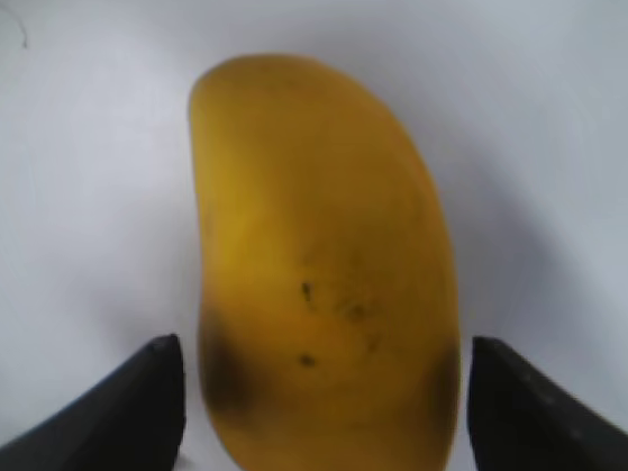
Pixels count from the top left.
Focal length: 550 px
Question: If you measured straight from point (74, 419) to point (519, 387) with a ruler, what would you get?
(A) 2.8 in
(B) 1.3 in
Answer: (A)

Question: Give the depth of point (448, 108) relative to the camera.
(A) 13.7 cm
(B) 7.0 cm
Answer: (A)

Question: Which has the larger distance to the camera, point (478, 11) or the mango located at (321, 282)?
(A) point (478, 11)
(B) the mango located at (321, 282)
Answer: (A)

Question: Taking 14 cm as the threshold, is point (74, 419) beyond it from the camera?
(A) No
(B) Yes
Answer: (A)

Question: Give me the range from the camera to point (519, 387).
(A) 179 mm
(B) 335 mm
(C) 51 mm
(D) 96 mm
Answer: (D)

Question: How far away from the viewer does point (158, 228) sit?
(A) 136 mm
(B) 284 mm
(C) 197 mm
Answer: (A)

